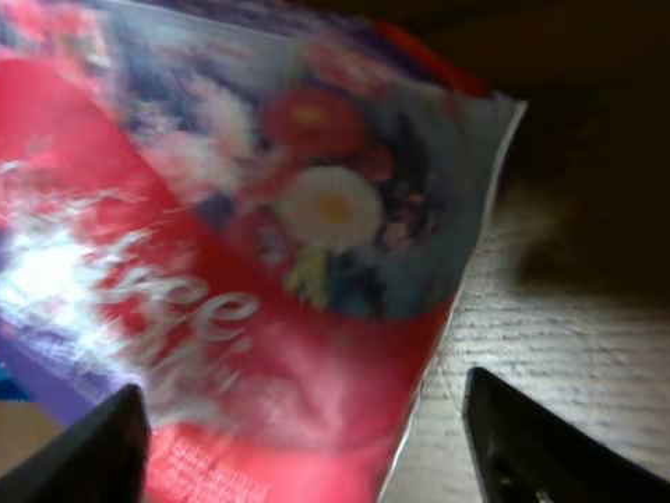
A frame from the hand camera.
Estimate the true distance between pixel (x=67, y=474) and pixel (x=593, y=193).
113 mm

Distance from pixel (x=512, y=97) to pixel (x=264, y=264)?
71 mm

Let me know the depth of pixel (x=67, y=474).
59 mm

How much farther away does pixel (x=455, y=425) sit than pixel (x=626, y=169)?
34 mm

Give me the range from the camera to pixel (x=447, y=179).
71 mm

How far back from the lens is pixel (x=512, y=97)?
106 mm

